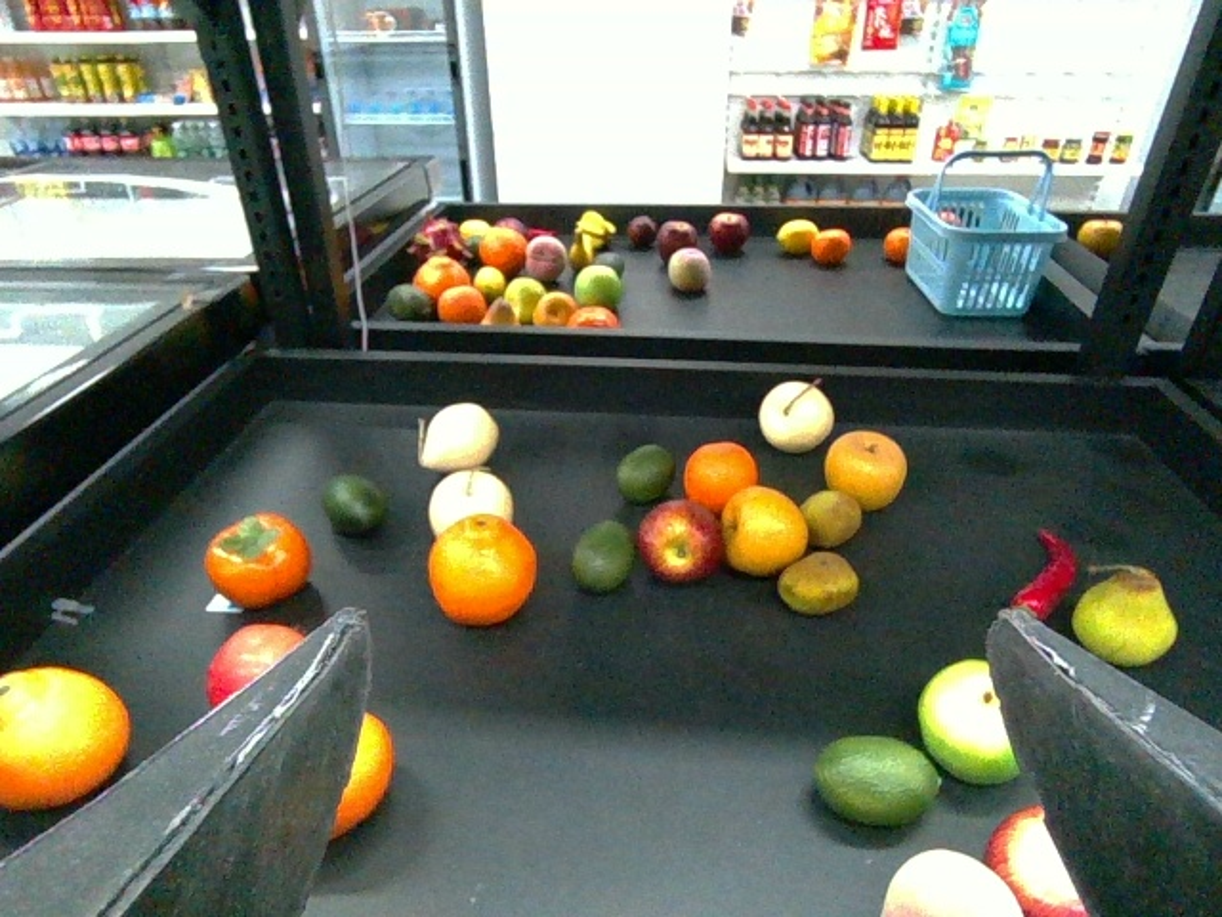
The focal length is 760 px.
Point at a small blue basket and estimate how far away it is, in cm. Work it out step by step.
Pixel: (984, 239)
Endpoints: (911, 234), (1066, 234)
Size in the image = 1066 − 911 = 155 px
True size ≈ 28.3 cm
Depth = focal length × true size ÷ size in the image = 760 × 28.3 ÷ 155 = 138.8 cm
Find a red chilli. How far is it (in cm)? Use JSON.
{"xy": [1045, 575], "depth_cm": 73.7}
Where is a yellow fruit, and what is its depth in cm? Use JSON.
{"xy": [795, 235], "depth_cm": 174.7}
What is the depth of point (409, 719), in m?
0.620
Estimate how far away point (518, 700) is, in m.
0.637
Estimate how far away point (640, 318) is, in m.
1.414
